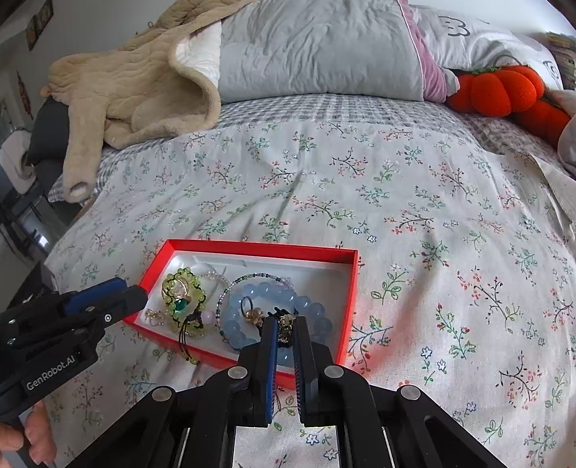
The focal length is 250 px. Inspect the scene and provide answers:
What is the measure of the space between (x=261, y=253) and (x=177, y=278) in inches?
2.90

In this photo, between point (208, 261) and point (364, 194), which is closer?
point (208, 261)

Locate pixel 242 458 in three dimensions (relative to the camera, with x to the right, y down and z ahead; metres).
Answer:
(-0.032, 0.155, 0.116)

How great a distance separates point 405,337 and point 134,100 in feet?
3.405

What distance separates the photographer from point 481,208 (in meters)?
0.267

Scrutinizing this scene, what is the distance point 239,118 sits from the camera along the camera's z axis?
19.66 inches

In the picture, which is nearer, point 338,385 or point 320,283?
point 338,385

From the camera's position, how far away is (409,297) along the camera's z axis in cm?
18.9

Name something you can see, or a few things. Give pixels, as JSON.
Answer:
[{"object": "small gold charm", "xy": [285, 321]}]

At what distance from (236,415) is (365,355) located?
0.444ft

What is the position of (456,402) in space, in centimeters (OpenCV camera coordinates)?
(12.7, 12.0, 11.8)

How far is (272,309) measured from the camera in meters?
0.167

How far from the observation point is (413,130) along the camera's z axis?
1.158 feet

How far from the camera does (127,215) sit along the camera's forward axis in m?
0.367

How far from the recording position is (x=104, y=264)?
291 millimetres

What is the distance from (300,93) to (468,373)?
27.82 inches

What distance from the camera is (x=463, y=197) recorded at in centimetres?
28.3
